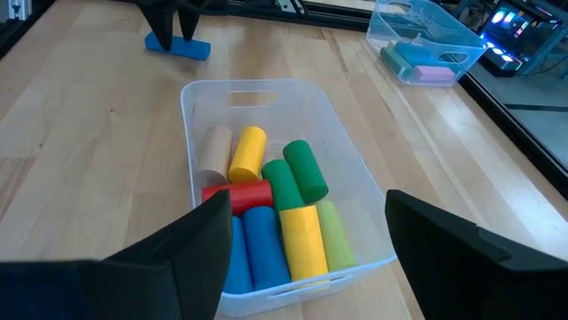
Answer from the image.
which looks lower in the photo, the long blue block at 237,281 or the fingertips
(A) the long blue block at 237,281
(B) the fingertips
A
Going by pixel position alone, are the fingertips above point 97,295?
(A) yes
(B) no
A
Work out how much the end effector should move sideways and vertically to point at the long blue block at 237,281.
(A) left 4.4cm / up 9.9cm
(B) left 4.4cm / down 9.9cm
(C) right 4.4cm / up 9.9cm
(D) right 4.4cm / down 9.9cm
B
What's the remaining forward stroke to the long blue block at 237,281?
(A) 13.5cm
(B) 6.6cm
B
